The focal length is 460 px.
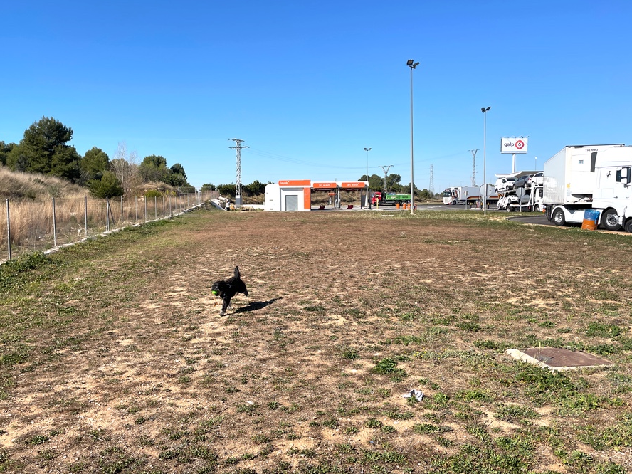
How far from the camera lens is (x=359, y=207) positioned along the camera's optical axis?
219 feet

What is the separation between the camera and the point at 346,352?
5.27 m

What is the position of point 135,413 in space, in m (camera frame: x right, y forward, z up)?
(-1.49, 3.80, -1.46)

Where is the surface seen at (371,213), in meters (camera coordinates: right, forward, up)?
(5.64, 46.38, 2.40)

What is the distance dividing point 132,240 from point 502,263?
14.1 metres

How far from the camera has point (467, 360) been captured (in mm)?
4975

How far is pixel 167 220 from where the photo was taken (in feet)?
100

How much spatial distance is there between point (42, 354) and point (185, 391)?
87.5 inches

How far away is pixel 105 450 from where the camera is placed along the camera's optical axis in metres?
3.23

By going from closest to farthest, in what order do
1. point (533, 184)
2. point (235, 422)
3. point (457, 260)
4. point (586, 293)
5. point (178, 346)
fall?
point (235, 422) < point (178, 346) < point (586, 293) < point (457, 260) < point (533, 184)

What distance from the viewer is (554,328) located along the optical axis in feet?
20.3

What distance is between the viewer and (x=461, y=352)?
5229 millimetres

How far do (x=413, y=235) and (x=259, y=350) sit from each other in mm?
16017

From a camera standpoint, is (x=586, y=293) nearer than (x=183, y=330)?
No

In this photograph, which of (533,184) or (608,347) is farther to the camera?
(533,184)

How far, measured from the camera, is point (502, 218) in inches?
1272

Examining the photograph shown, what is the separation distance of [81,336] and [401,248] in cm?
1144

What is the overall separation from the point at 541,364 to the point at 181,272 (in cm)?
830

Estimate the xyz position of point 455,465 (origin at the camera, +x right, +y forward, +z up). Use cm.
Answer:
(91, 301, -150)

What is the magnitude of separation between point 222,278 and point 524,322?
6.24 meters

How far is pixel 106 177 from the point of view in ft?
147

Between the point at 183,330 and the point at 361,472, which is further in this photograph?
the point at 183,330

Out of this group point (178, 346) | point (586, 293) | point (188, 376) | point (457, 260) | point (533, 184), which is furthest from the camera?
point (533, 184)
